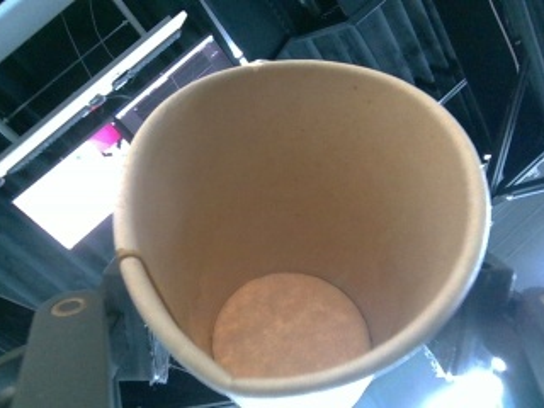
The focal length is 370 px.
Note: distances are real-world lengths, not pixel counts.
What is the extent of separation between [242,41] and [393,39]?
1127 millimetres

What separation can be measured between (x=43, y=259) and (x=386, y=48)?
93.70 inches

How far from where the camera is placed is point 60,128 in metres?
1.510

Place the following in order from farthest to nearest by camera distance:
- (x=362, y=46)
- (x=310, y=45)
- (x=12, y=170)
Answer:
(x=362, y=46) > (x=310, y=45) > (x=12, y=170)

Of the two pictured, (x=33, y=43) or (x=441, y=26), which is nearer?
(x=33, y=43)

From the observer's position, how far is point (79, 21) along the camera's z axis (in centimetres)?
169.5

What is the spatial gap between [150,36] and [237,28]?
45.2 cm

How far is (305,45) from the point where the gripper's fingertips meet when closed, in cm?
210.5

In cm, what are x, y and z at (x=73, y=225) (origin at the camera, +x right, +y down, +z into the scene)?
(-104.7, 11.2, 190.1)

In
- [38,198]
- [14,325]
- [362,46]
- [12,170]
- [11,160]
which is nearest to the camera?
[14,325]

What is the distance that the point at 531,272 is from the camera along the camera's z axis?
2735 millimetres

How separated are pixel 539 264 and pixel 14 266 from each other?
11.260 ft

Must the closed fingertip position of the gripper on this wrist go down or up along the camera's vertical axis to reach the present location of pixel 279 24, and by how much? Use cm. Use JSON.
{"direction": "up", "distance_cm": 90.6}

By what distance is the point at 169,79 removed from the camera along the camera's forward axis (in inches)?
70.85

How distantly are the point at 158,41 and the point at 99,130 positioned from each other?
0.585 metres

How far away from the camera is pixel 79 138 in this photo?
1.788m

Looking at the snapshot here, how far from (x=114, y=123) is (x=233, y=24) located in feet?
2.439

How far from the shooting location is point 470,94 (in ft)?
8.355

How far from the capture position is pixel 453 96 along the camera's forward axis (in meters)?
2.516

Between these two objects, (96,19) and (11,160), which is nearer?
(11,160)

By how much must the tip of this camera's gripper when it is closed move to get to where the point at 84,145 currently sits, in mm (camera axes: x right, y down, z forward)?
(-931, -296, 1665)

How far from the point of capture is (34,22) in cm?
154.9

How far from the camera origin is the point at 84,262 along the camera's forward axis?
2090mm

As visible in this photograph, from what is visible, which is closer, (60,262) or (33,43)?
(33,43)

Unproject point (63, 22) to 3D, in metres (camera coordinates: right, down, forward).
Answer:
(-0.980, -0.852, 1.682)

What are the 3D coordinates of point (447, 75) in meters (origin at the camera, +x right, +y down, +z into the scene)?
(1.166, -0.854, 2.495)

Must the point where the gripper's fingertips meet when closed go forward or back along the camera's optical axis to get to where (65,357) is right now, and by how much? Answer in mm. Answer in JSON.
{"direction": "back", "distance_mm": 61}
